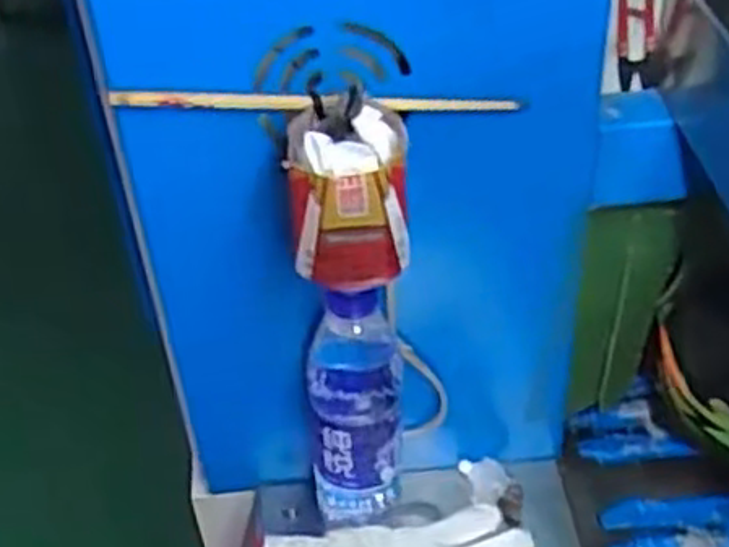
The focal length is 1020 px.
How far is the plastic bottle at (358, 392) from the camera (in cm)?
70.8
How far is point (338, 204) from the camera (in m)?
0.547
